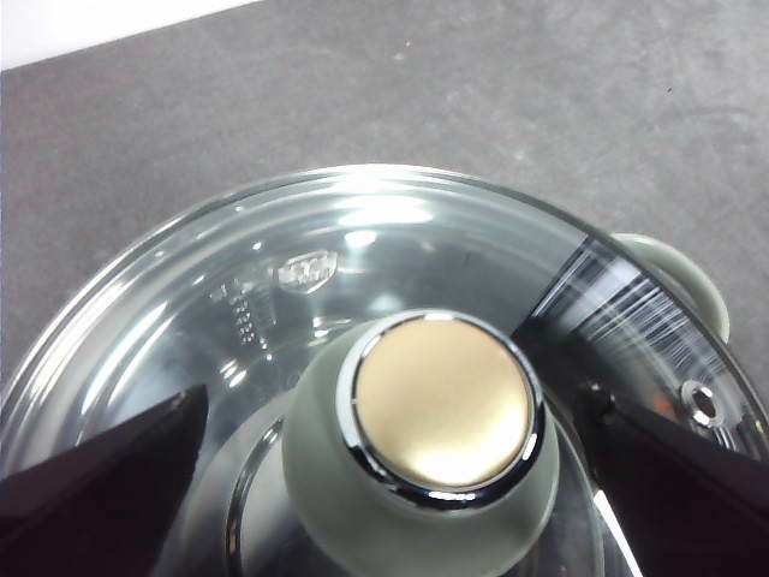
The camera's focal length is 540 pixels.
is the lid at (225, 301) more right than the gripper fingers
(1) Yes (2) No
(2) No
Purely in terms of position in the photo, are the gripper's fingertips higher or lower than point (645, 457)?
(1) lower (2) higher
(2) higher
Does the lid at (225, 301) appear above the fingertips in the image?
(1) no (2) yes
(2) yes
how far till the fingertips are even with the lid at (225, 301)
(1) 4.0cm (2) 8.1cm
(2) 8.1cm
